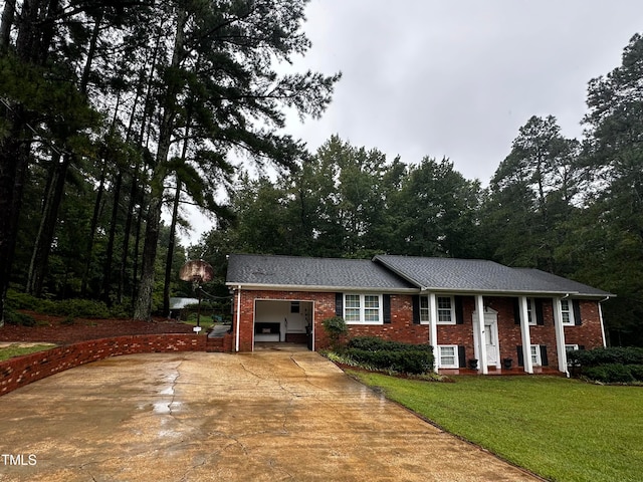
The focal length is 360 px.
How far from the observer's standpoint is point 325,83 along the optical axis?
14531 mm

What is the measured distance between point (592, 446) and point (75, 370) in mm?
10147

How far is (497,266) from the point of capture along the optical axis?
59.7 ft

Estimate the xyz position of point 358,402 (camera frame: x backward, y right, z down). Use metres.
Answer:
(-6.73, 0.69, 3.02)

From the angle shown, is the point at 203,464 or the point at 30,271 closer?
the point at 203,464

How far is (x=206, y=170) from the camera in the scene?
16.3m

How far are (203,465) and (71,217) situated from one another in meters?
22.1

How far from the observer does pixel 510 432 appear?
5.64 metres

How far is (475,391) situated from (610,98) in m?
22.7

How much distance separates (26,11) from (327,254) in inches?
830

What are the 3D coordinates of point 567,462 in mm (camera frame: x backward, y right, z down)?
(-4488, 3068, 2767)

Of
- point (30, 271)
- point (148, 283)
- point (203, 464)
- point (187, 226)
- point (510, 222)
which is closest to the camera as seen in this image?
point (203, 464)

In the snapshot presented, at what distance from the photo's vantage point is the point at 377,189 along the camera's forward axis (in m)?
30.3

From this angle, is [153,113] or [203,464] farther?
[153,113]

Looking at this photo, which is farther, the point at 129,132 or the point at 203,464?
the point at 129,132

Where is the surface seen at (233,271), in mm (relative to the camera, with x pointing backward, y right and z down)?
(-13586, -3323, 1158)

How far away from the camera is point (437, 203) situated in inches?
1187

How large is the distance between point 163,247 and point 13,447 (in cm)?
3894

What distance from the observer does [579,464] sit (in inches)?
177

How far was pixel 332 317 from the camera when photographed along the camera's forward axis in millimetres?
13219

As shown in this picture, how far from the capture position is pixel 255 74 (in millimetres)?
15359

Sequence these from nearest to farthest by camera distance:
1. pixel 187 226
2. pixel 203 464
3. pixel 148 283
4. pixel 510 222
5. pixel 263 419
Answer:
1. pixel 203 464
2. pixel 263 419
3. pixel 148 283
4. pixel 187 226
5. pixel 510 222

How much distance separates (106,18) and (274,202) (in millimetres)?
17950
